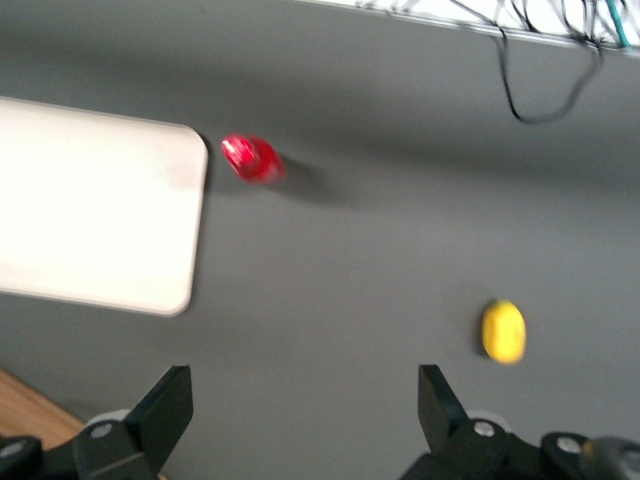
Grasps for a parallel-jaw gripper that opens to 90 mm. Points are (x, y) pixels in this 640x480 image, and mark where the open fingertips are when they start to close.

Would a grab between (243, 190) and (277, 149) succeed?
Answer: No

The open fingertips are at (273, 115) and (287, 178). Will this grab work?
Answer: No

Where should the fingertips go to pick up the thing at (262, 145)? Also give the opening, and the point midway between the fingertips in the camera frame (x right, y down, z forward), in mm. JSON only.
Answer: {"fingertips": [[232, 182], [266, 139]], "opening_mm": 57, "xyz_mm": [-79, -84, 405]}

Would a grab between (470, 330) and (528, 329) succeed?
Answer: Yes

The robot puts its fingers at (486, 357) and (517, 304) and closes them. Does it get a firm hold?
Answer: Yes

